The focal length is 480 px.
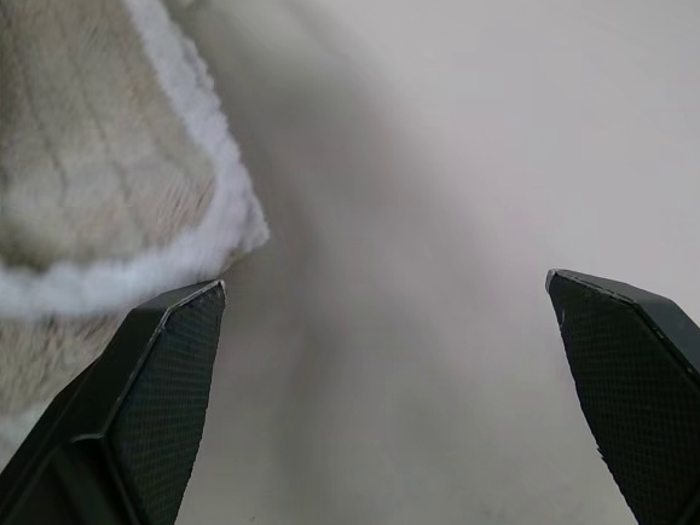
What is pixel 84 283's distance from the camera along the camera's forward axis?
88mm

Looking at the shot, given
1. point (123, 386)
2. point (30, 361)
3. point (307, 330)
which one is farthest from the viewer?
point (307, 330)

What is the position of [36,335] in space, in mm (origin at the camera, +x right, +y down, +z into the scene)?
(-56, 13, 83)

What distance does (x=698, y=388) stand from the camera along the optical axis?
6.1 cm

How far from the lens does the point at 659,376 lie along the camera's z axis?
2.63 inches

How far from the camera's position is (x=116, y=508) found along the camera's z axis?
0.061m

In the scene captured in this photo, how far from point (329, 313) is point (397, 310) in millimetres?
23

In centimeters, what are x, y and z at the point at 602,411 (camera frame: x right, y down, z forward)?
(4.3, 2.5, 8.1)

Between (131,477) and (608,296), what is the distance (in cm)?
7.7

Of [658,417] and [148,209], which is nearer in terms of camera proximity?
[658,417]

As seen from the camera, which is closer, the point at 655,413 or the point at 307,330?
the point at 655,413

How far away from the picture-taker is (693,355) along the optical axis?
0.210ft

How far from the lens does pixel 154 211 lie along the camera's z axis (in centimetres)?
10.3

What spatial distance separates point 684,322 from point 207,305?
0.078 meters

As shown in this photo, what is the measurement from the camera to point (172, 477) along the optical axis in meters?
0.071

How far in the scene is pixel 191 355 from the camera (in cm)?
7.9

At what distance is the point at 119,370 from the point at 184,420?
0.058 feet

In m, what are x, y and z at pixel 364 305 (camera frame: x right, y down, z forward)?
(0.005, 0.014, 0.154)

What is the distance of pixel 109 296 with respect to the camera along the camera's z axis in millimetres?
89

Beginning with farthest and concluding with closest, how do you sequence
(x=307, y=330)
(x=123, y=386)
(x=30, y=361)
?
(x=307, y=330) → (x=30, y=361) → (x=123, y=386)

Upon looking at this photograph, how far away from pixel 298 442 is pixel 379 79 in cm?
16.1

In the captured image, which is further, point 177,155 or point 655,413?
point 177,155
